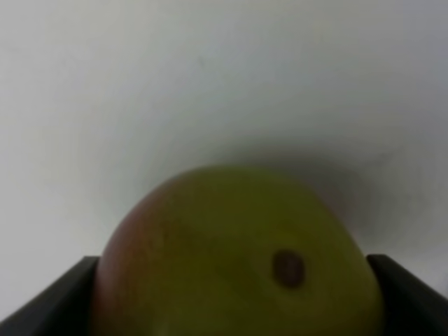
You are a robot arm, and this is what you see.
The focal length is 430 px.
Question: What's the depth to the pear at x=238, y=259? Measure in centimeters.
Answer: 9.0 centimeters

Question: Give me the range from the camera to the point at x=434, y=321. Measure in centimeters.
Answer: 8.7 centimeters

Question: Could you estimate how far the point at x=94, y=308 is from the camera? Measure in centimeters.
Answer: 9.9 centimeters

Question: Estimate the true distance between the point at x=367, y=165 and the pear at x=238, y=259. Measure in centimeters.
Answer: 6.1 centimeters

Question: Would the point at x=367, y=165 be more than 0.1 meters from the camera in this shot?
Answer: yes

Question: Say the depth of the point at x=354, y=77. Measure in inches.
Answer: 4.8 inches

